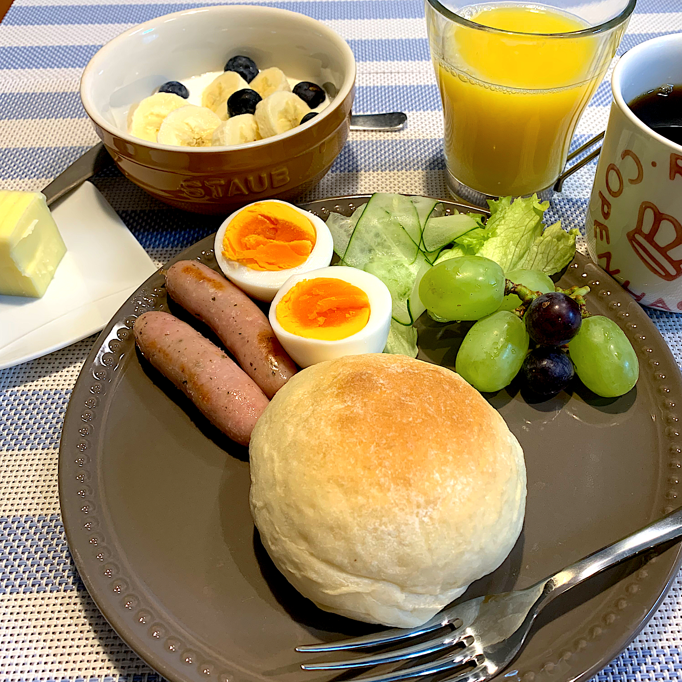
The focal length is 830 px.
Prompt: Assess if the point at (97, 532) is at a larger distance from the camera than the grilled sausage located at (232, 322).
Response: no

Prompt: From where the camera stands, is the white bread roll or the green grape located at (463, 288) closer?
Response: white bread roll

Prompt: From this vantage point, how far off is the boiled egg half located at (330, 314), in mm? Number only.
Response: 307

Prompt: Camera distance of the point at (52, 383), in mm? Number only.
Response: 325

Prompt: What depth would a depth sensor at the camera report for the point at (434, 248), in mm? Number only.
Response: 340

